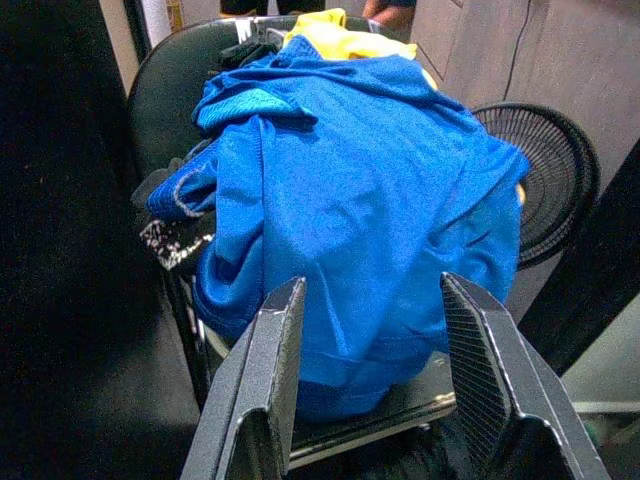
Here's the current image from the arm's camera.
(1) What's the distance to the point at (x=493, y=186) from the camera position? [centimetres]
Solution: 30.2 cm
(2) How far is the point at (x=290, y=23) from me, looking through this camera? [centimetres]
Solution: 52.2 cm
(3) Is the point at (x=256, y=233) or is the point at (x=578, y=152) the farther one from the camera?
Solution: the point at (x=578, y=152)
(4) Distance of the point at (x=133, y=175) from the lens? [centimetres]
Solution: 51.6 cm
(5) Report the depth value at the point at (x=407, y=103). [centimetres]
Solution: 35.3 cm
